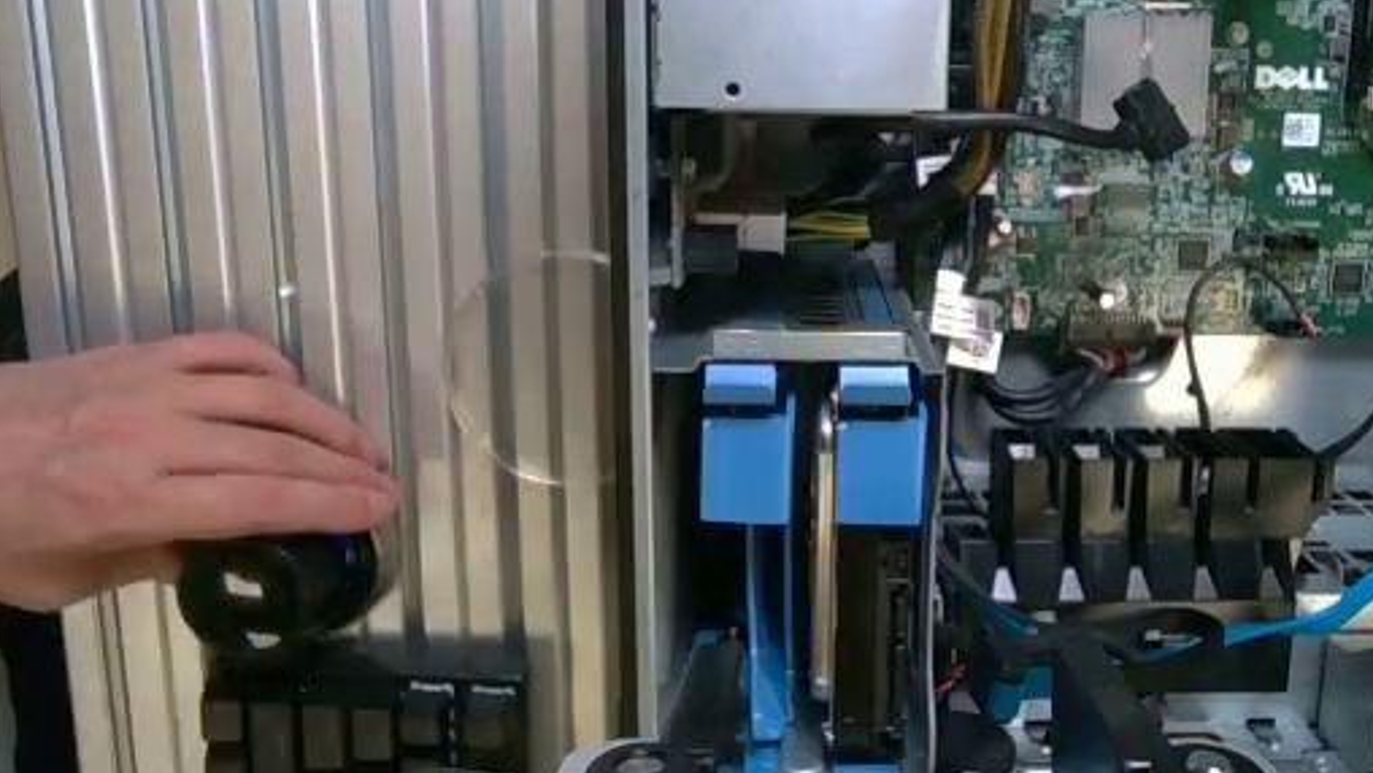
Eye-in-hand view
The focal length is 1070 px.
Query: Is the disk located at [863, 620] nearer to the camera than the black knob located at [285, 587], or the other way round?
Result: The disk
